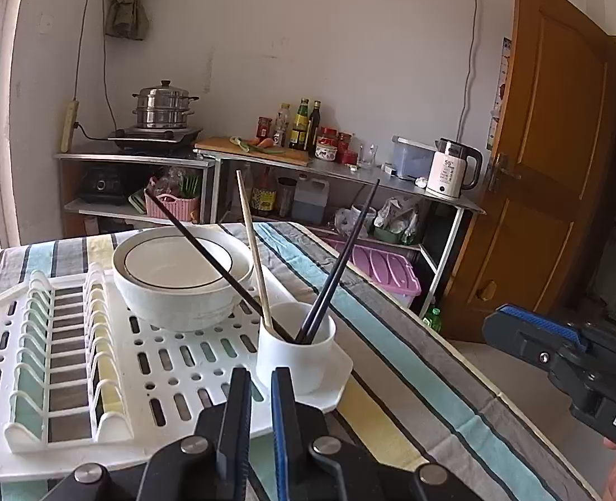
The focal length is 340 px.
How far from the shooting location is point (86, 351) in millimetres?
282

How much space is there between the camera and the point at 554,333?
0.135 metres

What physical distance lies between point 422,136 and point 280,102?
73.8cm

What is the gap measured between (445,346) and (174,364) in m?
0.352

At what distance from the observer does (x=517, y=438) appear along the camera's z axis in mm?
300

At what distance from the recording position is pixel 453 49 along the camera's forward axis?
1463 millimetres

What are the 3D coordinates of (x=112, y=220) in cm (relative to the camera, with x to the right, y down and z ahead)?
(-95.7, -16.9, 149.8)

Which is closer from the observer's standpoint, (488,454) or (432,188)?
(488,454)

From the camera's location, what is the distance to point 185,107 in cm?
136.5

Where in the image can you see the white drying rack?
(73,391)

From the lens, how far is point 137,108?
51.38 inches

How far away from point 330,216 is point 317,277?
3.971 ft

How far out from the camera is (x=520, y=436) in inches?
11.91

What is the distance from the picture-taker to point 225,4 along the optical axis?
1.383 m

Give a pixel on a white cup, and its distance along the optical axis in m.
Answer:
(297, 354), 0.277 m

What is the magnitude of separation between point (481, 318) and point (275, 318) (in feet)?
5.538

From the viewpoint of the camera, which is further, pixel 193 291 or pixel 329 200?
pixel 329 200

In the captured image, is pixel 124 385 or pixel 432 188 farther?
pixel 432 188

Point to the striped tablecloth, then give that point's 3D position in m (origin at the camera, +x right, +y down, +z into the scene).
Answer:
(408, 346), at (0.134, 0.121, 0.423)

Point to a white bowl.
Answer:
[179,284]

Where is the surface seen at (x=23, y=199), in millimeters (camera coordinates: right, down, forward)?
(-1119, -248, 1016)
